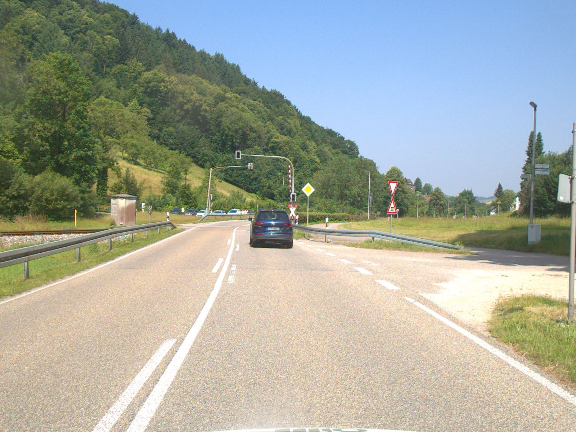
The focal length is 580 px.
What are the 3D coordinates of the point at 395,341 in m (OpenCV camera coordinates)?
(1.31, 1.47, 7.13)

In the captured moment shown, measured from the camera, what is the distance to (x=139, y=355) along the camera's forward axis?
6.26 metres

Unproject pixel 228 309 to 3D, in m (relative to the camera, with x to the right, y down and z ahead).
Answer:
(-0.96, 1.43, 9.32)

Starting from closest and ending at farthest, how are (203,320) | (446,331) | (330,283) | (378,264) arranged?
(446,331)
(203,320)
(330,283)
(378,264)

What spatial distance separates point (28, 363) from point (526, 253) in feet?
73.4

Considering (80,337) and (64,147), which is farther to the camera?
(64,147)

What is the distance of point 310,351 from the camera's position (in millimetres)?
6701

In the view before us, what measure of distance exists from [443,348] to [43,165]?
6548cm

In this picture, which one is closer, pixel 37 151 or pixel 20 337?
pixel 20 337

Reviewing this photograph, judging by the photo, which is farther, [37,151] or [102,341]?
[37,151]

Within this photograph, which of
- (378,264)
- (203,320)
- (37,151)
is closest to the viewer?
(203,320)

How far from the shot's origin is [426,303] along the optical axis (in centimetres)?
1023

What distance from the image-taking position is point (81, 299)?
402 inches

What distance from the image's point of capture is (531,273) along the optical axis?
1663 cm

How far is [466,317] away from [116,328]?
17.2ft

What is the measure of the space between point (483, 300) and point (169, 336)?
651 cm

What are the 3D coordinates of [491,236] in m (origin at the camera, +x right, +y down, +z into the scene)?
(10.34, 0.98, 29.41)

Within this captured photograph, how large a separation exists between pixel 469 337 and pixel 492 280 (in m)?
8.09

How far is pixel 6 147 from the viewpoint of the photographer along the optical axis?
59.6m

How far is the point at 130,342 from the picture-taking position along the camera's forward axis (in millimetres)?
6947

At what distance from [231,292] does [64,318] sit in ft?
11.3

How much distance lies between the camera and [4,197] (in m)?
53.5

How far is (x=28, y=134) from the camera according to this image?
5998cm
